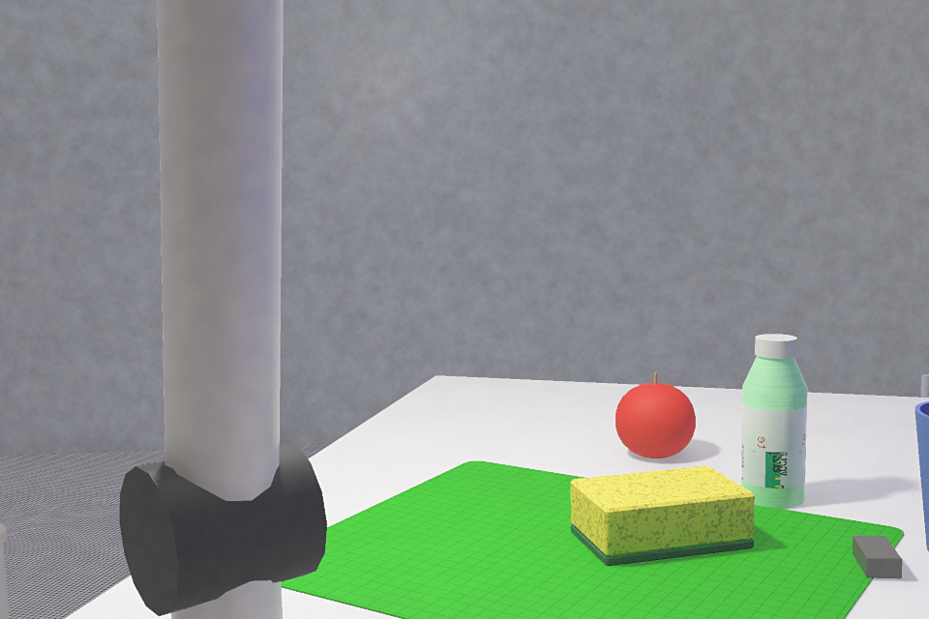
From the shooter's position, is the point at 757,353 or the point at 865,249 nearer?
the point at 757,353

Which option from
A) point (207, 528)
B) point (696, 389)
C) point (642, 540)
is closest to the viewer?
point (207, 528)

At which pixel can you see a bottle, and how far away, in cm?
[774, 425], 83.9 cm

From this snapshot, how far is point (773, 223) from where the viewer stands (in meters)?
4.229

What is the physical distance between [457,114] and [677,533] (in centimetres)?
346.1

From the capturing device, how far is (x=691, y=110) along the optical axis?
4148mm

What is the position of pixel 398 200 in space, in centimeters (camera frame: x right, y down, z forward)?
(-24.0, -39.4, 413.8)

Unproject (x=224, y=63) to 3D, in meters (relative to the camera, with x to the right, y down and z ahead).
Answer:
(-0.095, -0.097, 0.451)

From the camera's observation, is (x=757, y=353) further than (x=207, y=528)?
Yes

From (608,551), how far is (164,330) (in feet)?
1.202

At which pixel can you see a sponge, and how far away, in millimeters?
(661, 515), 746 millimeters

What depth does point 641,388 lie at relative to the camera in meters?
0.979

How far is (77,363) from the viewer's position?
163.87 inches

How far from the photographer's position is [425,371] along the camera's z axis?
4.240 meters

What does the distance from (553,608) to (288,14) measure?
3.615 m

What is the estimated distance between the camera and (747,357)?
14.112ft

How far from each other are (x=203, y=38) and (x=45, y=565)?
2.966 meters

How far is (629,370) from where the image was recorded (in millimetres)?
4284

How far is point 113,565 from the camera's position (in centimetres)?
309.8
